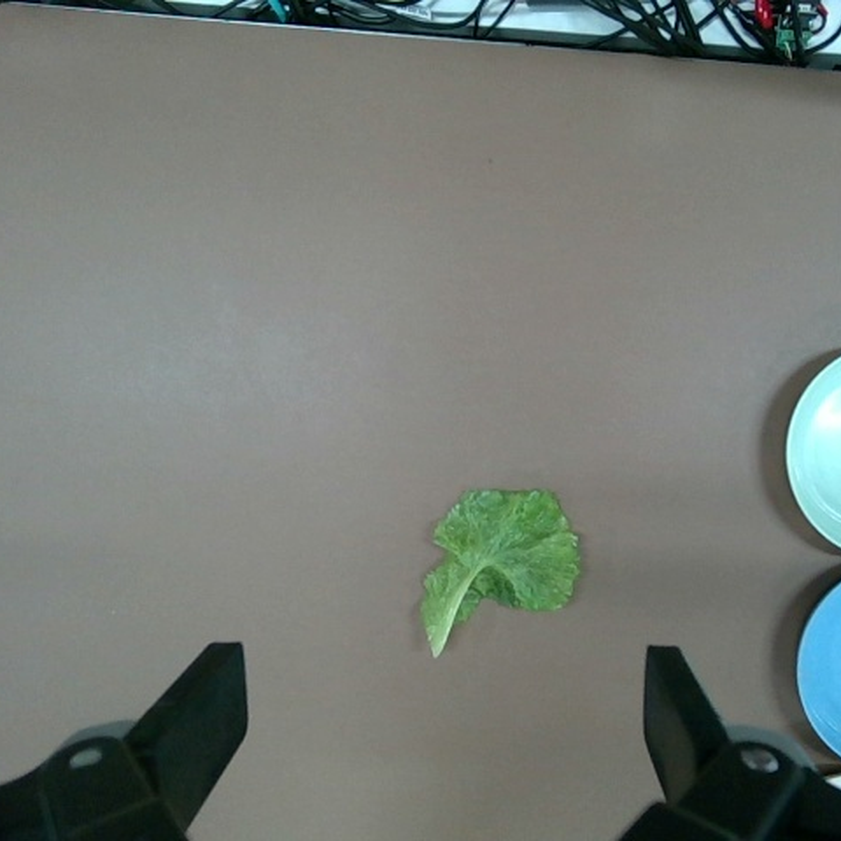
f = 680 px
Along the tool axis, the lettuce sits beyond the tool tip by 44.1 cm.
The TCP must translate sideways to align with the lettuce, by 2.7 cm to the right.
